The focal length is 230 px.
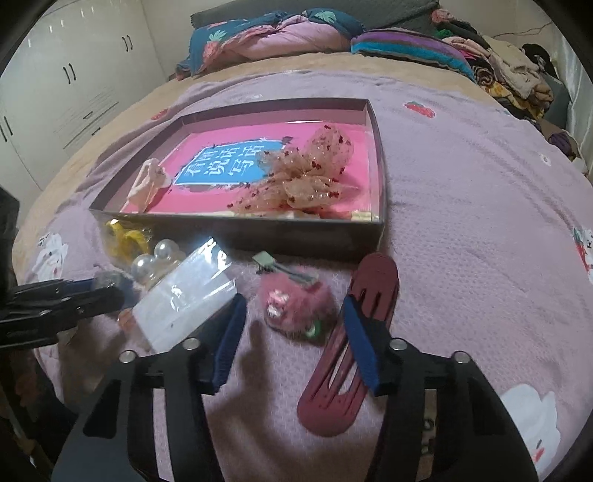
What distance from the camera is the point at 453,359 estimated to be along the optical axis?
0.062 meters

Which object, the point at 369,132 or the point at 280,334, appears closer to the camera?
the point at 280,334

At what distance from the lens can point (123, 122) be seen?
0.692 m

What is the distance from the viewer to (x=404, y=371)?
6.1 cm

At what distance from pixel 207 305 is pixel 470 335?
165 millimetres

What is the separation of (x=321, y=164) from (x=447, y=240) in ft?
0.369

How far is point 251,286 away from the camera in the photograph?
14.7 cm

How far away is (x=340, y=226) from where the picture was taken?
12.3cm

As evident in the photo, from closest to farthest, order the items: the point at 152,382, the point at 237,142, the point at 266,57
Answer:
1. the point at 152,382
2. the point at 237,142
3. the point at 266,57

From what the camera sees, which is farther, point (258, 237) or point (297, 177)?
point (297, 177)

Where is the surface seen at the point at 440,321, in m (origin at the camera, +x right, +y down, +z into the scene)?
(0.089, 0.047, 0.113)

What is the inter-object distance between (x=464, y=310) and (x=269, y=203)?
15.5 cm

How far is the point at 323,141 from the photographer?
16.7 cm

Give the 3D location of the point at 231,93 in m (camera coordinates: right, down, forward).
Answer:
(-0.144, -0.345, 0.425)

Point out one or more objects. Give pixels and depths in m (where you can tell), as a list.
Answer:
- maroon hair clip (352, 352)
- pink fluffy hair clip (296, 303): 0.108 m

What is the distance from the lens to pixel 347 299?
4.57 inches

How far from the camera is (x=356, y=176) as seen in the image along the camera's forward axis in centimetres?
19.9

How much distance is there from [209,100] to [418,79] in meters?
0.583
